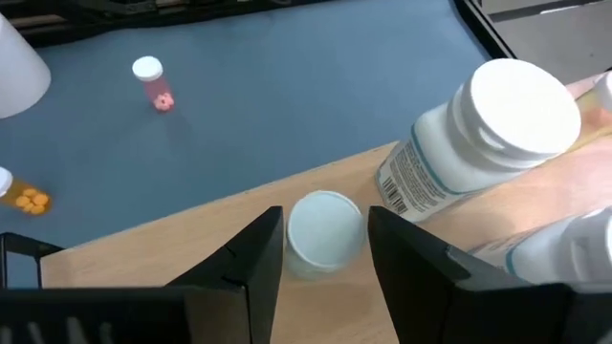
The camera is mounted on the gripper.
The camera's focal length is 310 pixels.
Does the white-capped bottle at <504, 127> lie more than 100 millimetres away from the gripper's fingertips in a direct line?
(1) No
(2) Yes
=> (1) No
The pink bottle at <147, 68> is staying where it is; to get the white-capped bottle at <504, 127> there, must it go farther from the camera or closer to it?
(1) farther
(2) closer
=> (1) farther
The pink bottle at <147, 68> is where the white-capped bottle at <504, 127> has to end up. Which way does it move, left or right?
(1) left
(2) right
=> (1) left
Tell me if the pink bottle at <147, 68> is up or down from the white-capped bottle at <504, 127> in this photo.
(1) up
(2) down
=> (1) up
